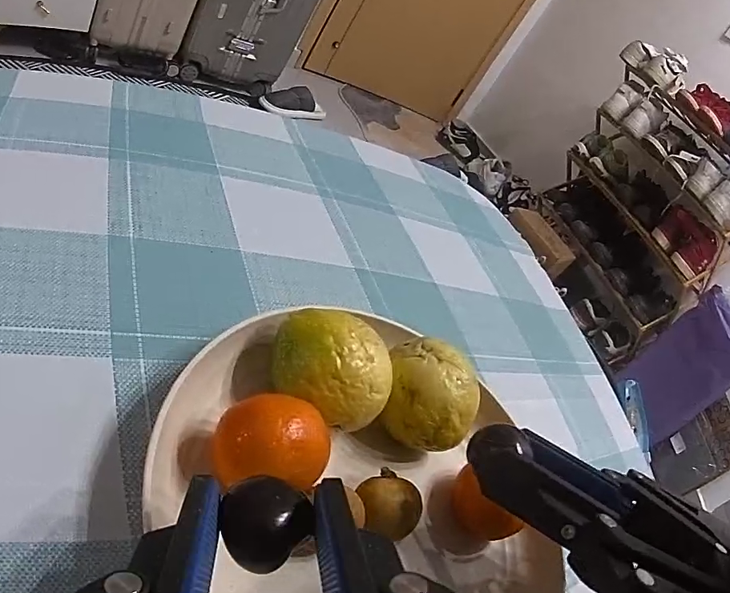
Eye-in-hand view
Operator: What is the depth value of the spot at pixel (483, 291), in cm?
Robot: About 39.3cm.
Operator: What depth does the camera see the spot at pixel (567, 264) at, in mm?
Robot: Maybe 1606mm.
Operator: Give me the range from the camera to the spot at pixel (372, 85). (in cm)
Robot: Depth: 222.1cm.
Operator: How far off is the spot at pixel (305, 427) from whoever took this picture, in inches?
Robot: The depth is 6.2in.
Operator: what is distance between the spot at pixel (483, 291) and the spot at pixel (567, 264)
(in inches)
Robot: The distance is about 53.6in.
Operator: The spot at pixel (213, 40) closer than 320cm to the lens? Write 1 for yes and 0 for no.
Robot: 1
